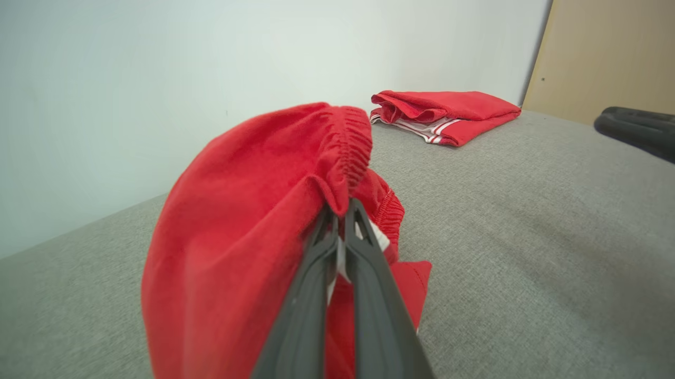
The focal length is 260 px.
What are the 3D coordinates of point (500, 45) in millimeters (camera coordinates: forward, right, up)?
(865, 569, 471)

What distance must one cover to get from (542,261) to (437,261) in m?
0.08

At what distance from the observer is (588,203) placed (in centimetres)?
24.8

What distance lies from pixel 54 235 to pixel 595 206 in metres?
0.71

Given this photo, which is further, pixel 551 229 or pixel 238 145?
pixel 551 229

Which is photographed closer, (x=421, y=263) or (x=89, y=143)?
(x=421, y=263)

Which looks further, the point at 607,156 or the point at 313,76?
the point at 313,76

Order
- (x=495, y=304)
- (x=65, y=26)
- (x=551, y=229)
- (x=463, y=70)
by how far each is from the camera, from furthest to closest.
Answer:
(x=463, y=70)
(x=65, y=26)
(x=551, y=229)
(x=495, y=304)

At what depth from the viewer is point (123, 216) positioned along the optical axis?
28.0 centimetres

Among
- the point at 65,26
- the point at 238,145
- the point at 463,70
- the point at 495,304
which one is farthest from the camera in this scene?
the point at 463,70

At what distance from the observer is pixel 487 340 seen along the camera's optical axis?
0.15 meters

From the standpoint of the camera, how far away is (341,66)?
22.38 inches

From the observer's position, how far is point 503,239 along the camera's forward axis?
0.21m

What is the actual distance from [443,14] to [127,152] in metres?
0.78

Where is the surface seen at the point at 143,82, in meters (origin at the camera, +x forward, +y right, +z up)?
(0.381, -0.289, 0.149)

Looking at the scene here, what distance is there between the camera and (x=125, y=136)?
39.1 centimetres

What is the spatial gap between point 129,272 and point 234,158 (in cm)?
17.2

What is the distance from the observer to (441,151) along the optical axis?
35.3 cm

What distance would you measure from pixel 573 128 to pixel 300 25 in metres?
0.51

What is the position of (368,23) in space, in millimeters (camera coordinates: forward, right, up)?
(563, 74, 348)

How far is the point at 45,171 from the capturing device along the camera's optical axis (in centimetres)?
34.9

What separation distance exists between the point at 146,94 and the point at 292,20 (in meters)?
0.28

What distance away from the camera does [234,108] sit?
473 mm
